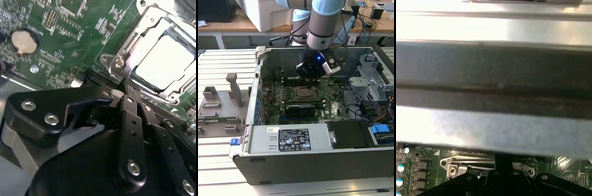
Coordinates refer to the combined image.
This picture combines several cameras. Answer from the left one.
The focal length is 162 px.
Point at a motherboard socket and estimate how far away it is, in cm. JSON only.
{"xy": [121, 61], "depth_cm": 14.9}
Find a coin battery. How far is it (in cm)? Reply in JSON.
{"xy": [24, 41], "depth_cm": 13.6}
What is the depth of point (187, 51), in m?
0.143
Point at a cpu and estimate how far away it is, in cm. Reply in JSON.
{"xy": [165, 67], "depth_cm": 15.2}
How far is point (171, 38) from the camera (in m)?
0.136
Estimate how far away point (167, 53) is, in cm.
14.3
